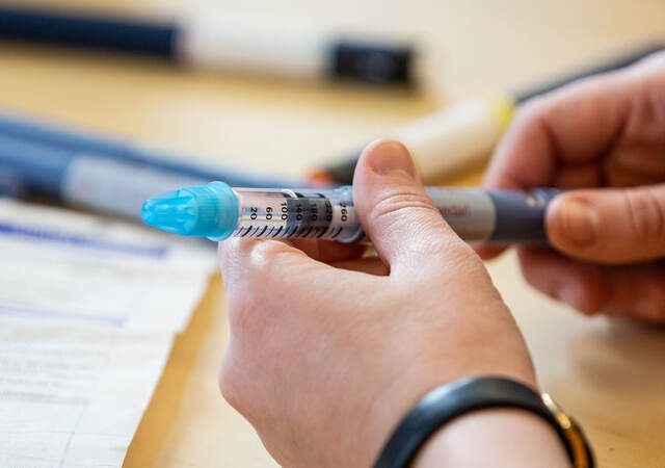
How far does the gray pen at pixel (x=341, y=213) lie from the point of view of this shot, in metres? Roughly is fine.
0.37 m
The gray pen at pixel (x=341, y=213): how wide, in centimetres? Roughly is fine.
2 cm
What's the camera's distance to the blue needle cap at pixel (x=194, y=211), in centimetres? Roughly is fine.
32 cm
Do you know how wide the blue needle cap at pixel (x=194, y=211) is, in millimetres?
15 mm
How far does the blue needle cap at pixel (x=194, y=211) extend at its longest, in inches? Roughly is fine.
1 in
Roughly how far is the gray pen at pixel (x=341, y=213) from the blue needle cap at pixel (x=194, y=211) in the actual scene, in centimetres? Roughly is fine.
6 cm
